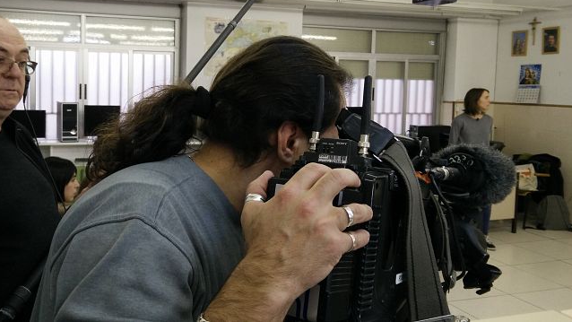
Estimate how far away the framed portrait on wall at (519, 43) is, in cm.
791.8
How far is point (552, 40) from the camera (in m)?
7.336
